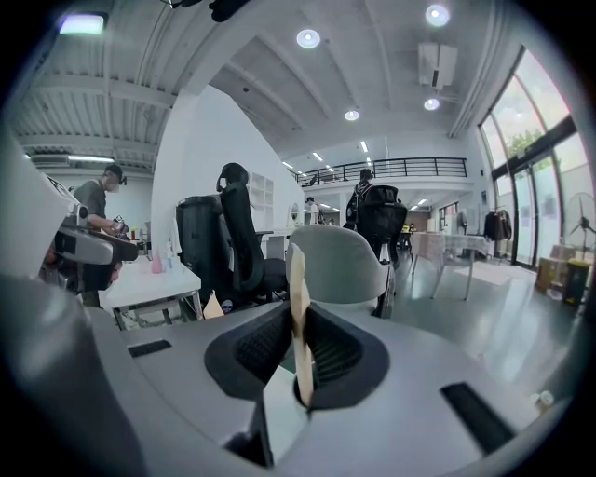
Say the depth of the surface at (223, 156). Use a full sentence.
Seen from the camera, the surface at (223, 156) lies at a depth of 2.1 m.
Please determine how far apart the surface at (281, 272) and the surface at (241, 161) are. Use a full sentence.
From the surface at (281, 272) to the surface at (241, 161) it is 2.5 m.
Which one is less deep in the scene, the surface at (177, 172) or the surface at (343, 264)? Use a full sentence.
Of the surface at (343, 264) and the surface at (177, 172), the one nearer the lens is the surface at (343, 264).
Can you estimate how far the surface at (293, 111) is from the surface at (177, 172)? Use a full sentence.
A string stretched from the surface at (177, 172) to the surface at (293, 111) would measure 6.1 m.
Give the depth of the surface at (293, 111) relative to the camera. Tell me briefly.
The surface at (293, 111) is at a depth of 4.8 m.
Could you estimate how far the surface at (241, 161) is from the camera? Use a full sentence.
By my estimate, the surface at (241, 161) is 2.5 m from the camera.
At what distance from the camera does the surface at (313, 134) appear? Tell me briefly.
The surface at (313, 134) is at a depth of 5.6 m.
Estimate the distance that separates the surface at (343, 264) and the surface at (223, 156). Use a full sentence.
From the surface at (343, 264) to the surface at (223, 156) it is 2.7 m.
